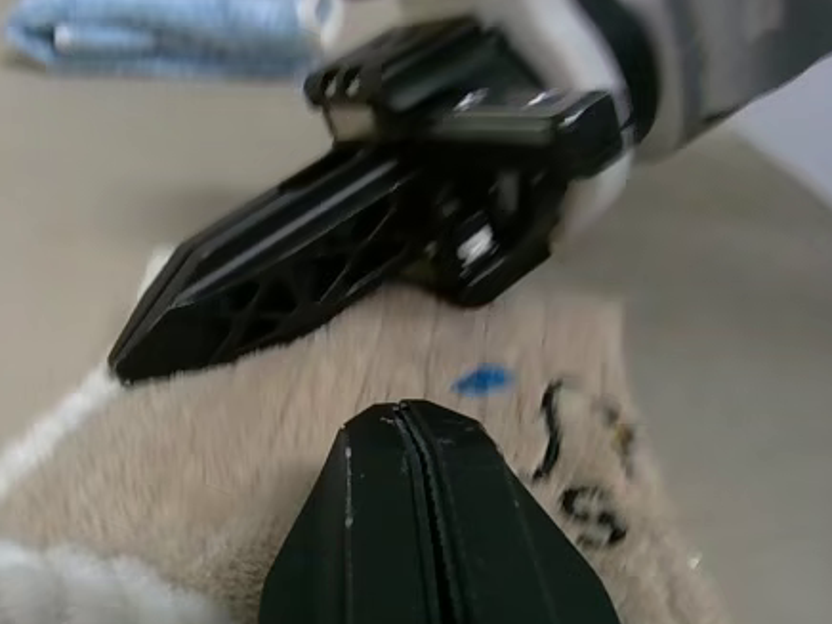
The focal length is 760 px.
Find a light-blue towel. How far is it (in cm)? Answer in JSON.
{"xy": [140, 14], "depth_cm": 38.2}
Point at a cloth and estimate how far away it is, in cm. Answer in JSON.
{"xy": [81, 590], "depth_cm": 9.3}
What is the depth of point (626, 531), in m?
0.111
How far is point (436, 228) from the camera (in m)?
0.164
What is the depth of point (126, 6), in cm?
38.2
